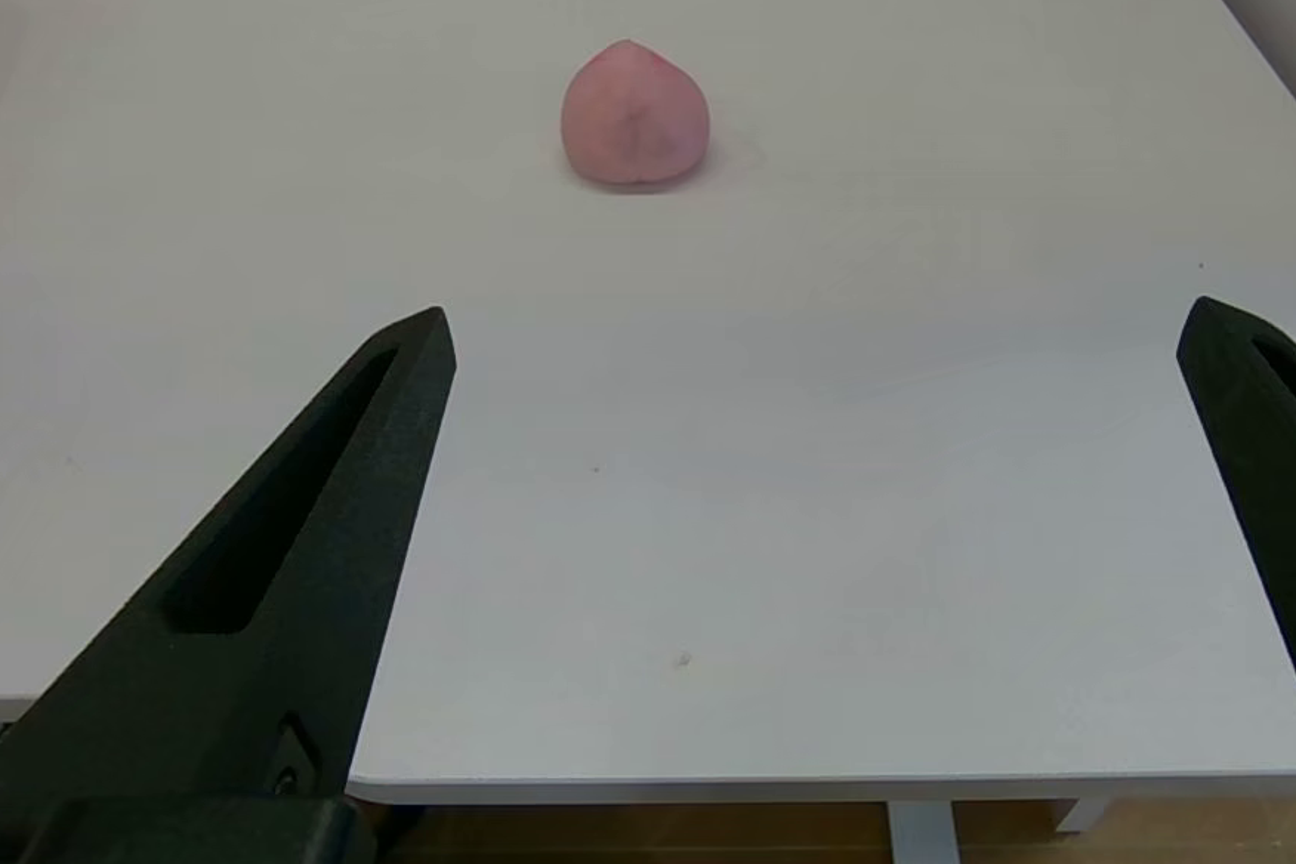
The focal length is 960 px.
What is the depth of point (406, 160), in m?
0.433
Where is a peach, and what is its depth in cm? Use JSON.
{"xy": [633, 114], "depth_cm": 39.6}
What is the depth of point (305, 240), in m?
0.393
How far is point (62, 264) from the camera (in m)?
0.386
